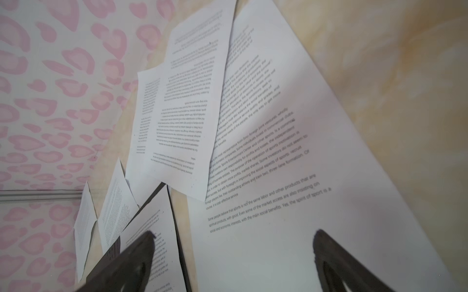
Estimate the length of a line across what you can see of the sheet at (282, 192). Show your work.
Physical size: about 21.4 cm
Edges: (193, 251), (362, 140)
Size in the image = sqrt((362 - 193)^2 + (251 - 140)^2) = 202 px
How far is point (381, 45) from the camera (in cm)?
11.9
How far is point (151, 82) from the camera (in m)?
0.39
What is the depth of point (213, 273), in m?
0.18
